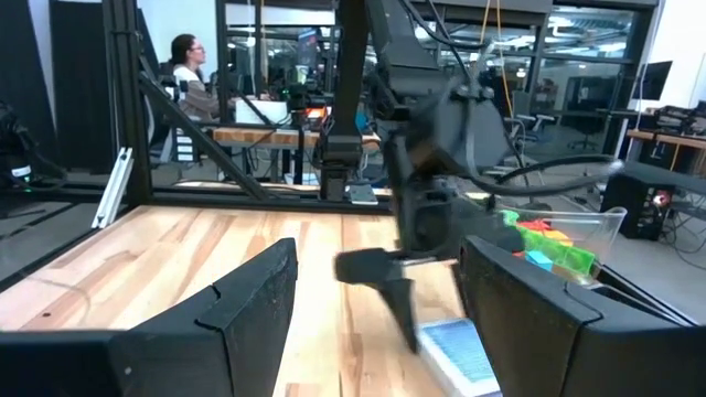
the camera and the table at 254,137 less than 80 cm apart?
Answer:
No.
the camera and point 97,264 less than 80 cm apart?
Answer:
Yes.
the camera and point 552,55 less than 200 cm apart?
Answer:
No.
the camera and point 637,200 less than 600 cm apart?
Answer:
Yes.
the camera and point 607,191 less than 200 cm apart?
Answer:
No.
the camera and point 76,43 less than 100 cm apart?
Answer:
No.
